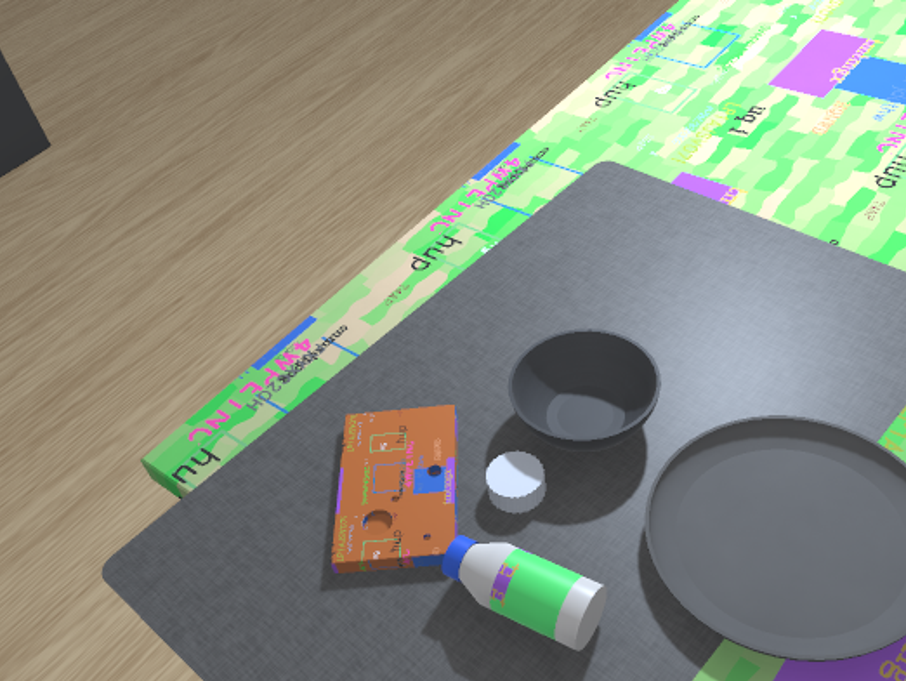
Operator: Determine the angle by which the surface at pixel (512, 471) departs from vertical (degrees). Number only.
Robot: 90
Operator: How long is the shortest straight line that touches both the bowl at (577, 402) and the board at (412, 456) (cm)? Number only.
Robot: 5.2
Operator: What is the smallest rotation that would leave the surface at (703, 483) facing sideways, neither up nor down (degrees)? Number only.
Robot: 88
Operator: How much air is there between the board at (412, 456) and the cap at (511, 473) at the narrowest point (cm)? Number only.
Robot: 2.4
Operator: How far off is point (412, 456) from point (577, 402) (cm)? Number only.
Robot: 14.1
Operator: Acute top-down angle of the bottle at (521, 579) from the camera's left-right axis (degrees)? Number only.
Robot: 32
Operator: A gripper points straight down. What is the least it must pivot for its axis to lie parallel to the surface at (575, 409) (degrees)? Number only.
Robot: 90
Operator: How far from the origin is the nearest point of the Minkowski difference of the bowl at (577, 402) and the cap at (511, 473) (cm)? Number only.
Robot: 1.3
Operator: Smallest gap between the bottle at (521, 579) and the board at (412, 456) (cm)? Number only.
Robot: 0.4
